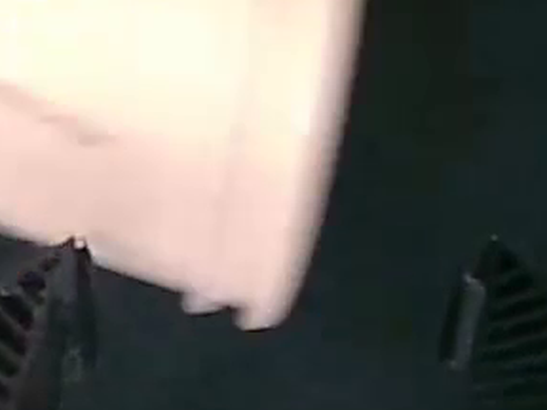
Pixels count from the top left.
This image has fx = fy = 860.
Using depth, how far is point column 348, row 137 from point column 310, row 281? 40mm
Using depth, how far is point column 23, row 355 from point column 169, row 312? 111mm
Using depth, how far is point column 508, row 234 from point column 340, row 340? 48mm
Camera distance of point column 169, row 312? 217mm
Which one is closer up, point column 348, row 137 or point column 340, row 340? point column 348, row 137
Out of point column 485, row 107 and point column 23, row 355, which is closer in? point column 23, row 355
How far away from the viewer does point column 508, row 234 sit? 206mm
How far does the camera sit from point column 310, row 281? 211mm
